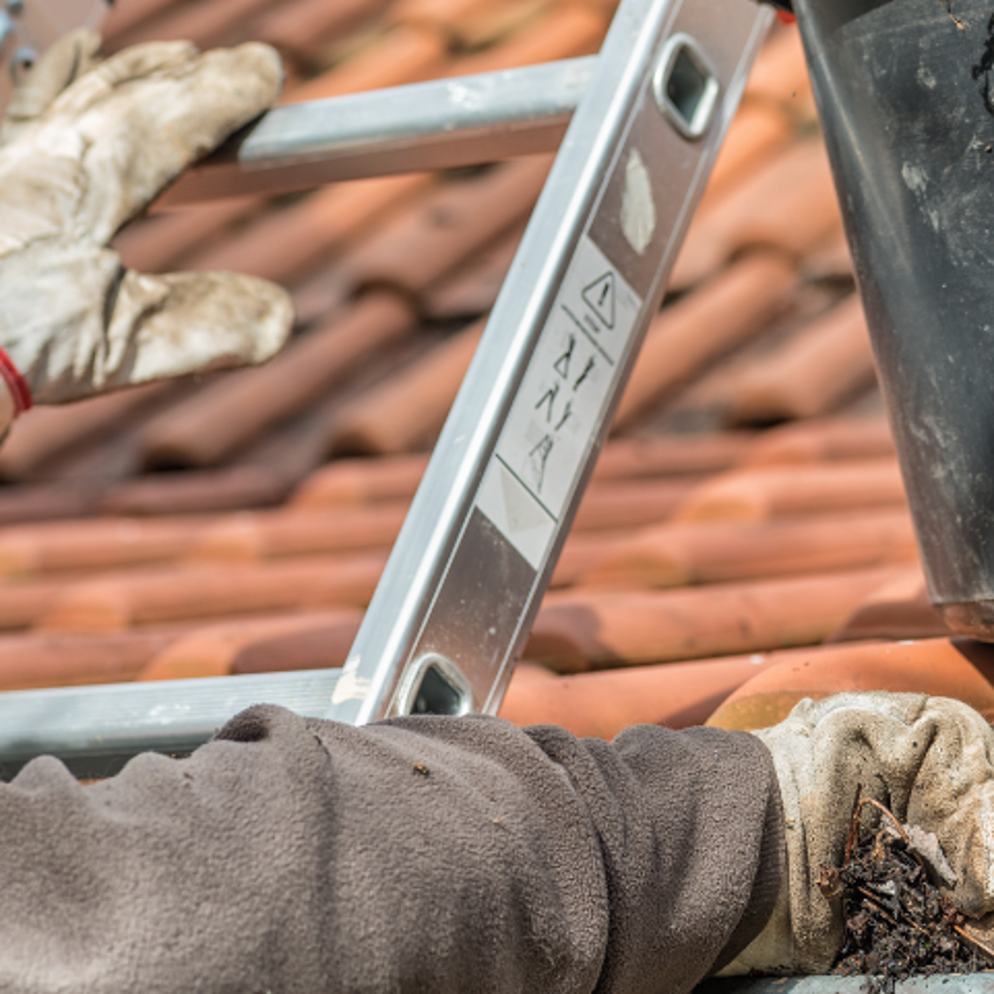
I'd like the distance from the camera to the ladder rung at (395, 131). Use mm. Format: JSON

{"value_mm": 1265}

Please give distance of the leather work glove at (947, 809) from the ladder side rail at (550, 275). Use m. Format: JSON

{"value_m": 0.282}

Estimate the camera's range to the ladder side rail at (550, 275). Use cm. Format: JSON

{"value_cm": 116.6}

